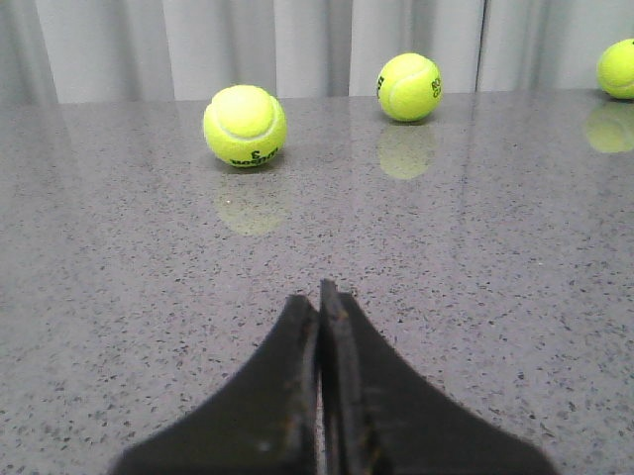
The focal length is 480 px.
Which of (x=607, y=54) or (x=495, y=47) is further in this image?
(x=495, y=47)

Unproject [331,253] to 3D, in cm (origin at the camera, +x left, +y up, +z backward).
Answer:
(-0.8, -2.2, -28.3)

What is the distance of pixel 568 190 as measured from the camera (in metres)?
0.35

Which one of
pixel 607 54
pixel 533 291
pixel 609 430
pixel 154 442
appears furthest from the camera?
pixel 607 54

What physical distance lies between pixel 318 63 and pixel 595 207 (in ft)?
1.30

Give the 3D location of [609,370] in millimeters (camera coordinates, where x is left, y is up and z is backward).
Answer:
(-117, -62, -196)

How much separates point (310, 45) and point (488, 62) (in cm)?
22.4

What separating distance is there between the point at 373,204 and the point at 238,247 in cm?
10.2

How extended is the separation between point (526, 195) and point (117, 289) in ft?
0.89

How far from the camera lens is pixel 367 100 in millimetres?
610

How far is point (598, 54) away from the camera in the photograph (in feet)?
2.00

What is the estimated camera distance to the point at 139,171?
0.41m

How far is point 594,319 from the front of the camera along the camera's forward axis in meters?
0.22

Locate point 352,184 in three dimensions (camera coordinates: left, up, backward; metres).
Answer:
(-0.026, 0.024, -0.374)

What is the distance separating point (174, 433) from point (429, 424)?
34 millimetres

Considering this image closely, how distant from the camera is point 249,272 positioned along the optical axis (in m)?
0.27

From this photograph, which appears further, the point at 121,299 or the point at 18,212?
the point at 18,212

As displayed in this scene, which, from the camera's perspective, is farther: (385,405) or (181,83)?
(181,83)

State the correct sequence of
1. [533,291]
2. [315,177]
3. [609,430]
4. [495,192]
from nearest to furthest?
[609,430] < [533,291] < [495,192] < [315,177]

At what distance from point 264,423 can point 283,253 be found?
0.22 metres

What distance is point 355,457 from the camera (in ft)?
0.23

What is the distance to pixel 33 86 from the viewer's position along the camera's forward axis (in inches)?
25.45

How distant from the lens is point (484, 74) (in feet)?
2.03
